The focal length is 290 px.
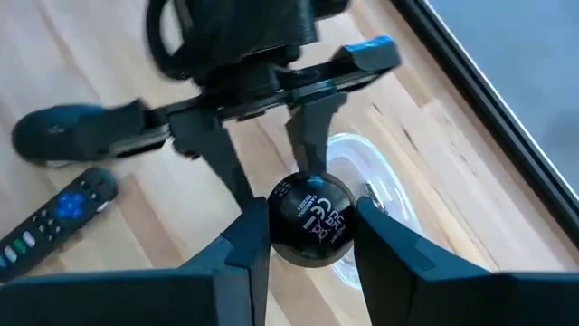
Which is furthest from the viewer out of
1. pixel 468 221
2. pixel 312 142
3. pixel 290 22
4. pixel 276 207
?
pixel 468 221

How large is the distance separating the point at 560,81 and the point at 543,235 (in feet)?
0.560

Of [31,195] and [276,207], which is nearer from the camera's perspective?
[276,207]

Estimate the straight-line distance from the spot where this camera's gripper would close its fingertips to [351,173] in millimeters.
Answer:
198

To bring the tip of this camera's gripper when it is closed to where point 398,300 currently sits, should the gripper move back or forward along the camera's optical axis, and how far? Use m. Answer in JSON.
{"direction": "back", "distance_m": 0.042}

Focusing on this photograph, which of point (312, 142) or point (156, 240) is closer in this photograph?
point (312, 142)

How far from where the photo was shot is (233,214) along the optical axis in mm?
295

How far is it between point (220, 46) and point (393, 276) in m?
0.112

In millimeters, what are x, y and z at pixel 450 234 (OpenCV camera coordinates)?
(169, 73, 299)

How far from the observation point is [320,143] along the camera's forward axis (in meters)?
0.164

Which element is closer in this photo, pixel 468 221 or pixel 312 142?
pixel 312 142

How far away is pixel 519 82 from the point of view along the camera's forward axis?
1.032ft

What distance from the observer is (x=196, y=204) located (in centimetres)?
29.4

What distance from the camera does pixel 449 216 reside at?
11.82 inches

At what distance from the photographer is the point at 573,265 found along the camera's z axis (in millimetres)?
298

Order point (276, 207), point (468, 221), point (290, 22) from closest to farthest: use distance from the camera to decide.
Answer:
point (276, 207) < point (290, 22) < point (468, 221)

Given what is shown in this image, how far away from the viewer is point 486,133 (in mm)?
311

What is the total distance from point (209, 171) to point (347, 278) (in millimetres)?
176

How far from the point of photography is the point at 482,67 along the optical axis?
31.4 centimetres

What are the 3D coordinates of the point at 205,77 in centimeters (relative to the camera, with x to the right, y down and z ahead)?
(-4.0, -4.2, 14.2)

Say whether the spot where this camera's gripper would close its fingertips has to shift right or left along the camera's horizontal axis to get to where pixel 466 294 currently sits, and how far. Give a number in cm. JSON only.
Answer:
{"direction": "right", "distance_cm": 1.8}

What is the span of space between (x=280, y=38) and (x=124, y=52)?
0.825 feet

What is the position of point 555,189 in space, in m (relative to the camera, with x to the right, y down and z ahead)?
(0.281, 0.027, 0.302)

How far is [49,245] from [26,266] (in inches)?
0.93

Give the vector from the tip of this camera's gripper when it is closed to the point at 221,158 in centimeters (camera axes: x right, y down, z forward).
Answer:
(-4.4, -2.1, 3.6)

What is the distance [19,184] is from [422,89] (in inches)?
16.69

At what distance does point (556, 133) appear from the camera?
1.013 ft
